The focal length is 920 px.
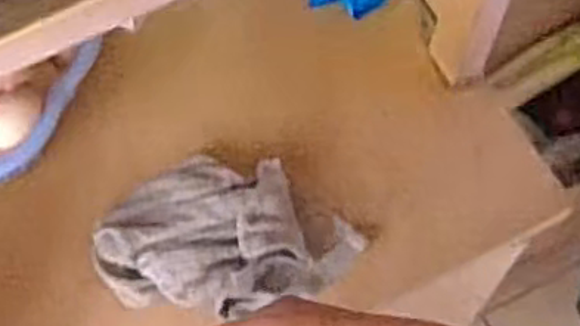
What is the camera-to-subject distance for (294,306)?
1.772 feet

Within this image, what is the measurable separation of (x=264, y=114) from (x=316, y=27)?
0.093 m

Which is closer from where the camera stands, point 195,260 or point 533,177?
point 195,260

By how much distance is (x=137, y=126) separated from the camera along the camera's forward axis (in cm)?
83.8

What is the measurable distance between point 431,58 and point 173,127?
241 mm

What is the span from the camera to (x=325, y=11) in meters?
0.865

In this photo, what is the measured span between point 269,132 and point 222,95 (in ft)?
0.180

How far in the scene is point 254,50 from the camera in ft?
2.826

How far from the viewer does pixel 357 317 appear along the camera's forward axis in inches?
20.31

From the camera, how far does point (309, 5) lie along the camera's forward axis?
0.870 m

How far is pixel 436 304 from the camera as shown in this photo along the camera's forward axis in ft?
3.126

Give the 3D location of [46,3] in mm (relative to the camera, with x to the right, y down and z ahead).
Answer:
(-133, -86, 504)

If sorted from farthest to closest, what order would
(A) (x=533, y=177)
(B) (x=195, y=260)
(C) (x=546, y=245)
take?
(C) (x=546, y=245), (A) (x=533, y=177), (B) (x=195, y=260)

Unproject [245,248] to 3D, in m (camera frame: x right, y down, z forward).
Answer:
(-0.036, 0.069, 0.742)

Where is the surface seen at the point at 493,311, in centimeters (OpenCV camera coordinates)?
(33.2, 24.4, 151.2)

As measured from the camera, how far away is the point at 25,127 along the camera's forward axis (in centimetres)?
73.4

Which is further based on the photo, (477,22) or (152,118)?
(152,118)

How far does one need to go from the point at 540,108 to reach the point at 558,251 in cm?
25.3

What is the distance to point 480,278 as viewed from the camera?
0.947 meters

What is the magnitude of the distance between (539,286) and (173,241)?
2.991 ft

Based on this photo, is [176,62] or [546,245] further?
[546,245]

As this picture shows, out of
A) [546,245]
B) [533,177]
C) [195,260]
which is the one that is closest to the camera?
[195,260]

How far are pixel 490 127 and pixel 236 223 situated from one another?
24.8 centimetres
